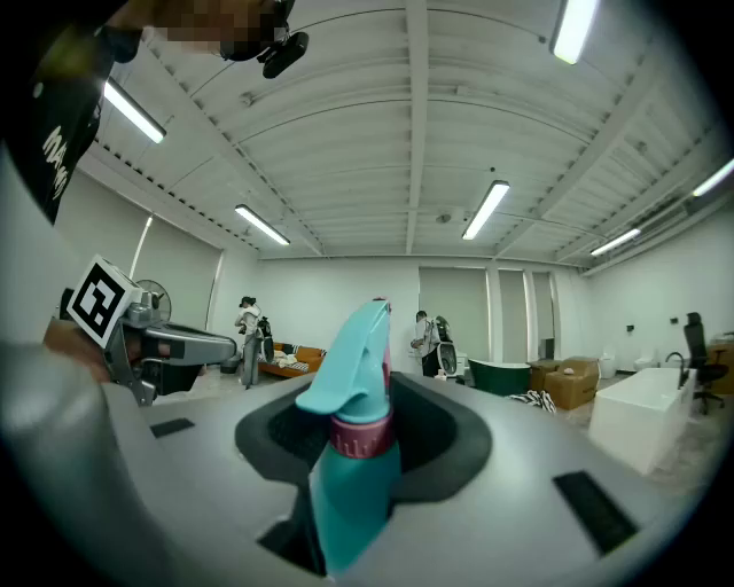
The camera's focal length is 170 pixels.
Could you tell me how far apart the spot at column 229, row 315 and the spot at column 352, row 275 really are in m? Leave out the unit.
Answer:
3.01
what is distance of the spot at column 333, row 227 to the camera
Give it in m. Leave out the unit.
Answer:
3.00
depth from camera for the spot at column 444, row 175
Give it in m. Leave out the unit.
Answer:
1.68
The spot at column 421, row 132 vs the spot at column 485, row 275: is the first one nearer the camera? (Y/N)
Answer:
Y
The spot at column 352, row 275: more than 9 m from the lens or not? (Y/N)
Answer:
N
